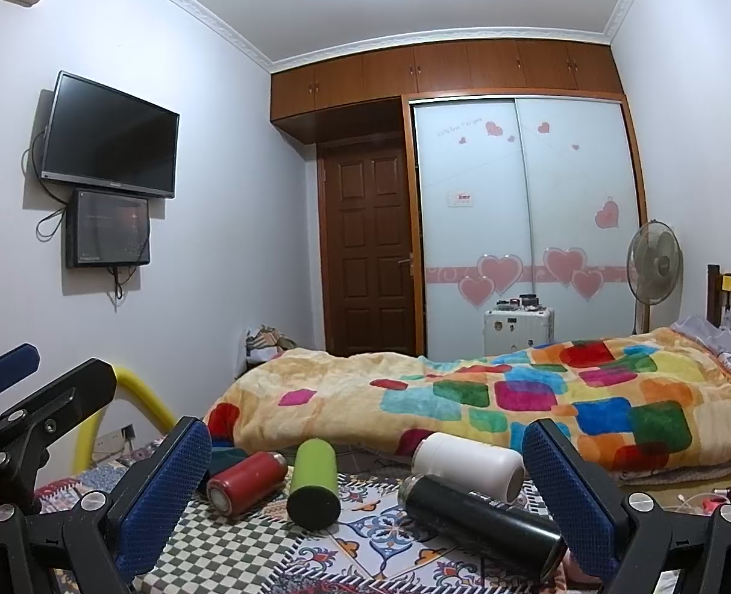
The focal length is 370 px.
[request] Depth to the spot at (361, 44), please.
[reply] about 2.25 m
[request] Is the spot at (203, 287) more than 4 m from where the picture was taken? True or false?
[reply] false
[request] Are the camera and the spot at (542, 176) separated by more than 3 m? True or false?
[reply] false
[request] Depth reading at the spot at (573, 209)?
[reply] about 2.01 m
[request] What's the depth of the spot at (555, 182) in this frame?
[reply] about 2.03 m
